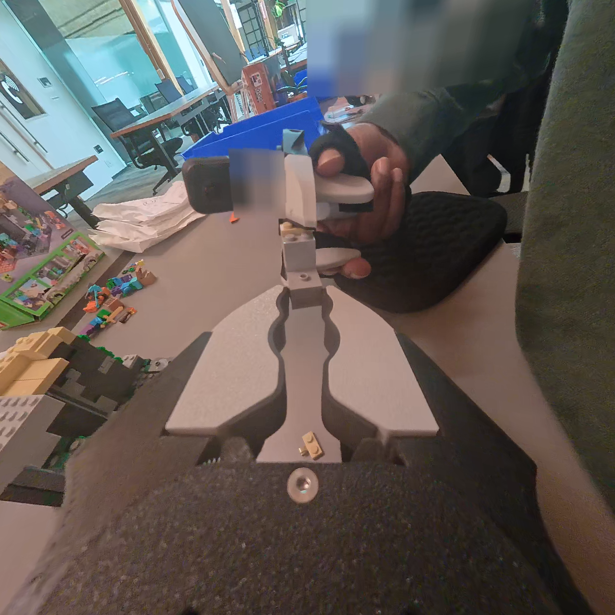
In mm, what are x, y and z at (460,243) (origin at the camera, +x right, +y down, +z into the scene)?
(144, -60, 244)

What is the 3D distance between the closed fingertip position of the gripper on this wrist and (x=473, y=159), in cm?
92.0

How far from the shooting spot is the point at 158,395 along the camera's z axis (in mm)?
70

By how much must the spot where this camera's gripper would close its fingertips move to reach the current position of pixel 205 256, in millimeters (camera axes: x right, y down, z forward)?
(-162, -73, 270)

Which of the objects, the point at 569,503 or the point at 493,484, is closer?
the point at 493,484

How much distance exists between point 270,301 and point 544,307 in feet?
0.590

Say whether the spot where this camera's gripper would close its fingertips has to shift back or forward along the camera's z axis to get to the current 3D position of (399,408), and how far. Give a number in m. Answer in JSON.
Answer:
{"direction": "back", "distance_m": 0.076}

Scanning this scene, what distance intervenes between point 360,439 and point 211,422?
3.8 centimetres

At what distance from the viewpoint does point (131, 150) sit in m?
2.979

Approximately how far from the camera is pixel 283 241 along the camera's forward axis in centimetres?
13.0

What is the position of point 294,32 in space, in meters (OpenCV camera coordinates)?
(-0.223, -4.737, 4.445)

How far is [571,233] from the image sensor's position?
0.147m

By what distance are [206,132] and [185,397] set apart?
455.3 centimetres

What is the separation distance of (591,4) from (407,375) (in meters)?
0.199

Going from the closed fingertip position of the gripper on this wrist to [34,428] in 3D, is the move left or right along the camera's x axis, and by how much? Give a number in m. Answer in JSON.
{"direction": "left", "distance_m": 0.148}

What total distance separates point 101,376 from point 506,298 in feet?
1.191

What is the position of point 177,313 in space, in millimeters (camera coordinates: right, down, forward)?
(-167, 7, 332)

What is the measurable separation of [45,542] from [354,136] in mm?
380

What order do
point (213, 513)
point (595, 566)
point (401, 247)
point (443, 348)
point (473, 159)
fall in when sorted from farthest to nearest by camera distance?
point (473, 159)
point (401, 247)
point (443, 348)
point (595, 566)
point (213, 513)

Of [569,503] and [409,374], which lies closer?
[409,374]

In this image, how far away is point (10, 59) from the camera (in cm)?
378.3

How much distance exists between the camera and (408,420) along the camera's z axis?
65mm

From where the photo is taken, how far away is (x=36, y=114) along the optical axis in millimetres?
3998

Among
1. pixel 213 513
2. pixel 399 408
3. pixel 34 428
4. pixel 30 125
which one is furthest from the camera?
pixel 30 125

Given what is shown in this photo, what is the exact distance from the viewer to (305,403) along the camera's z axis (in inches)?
8.00

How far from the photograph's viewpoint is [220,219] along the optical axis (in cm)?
49.8
